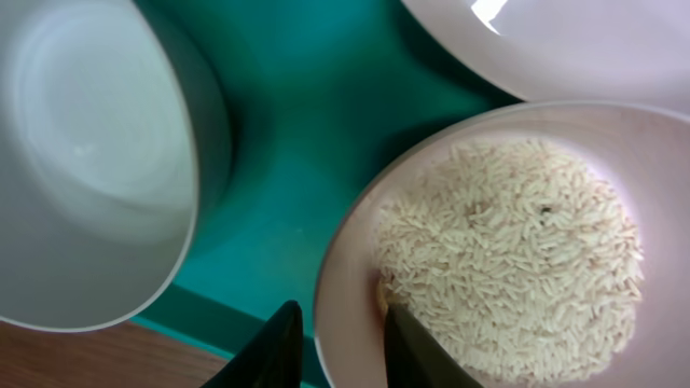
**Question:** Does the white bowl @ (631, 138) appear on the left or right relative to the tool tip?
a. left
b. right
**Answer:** b

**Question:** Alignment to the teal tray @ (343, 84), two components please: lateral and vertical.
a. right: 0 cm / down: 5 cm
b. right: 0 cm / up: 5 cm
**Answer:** b

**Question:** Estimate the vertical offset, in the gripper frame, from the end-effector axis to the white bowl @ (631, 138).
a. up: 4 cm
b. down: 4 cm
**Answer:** a

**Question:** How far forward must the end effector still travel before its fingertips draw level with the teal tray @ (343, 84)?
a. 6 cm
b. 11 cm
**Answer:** a

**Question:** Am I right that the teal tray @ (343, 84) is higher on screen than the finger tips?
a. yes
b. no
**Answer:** a

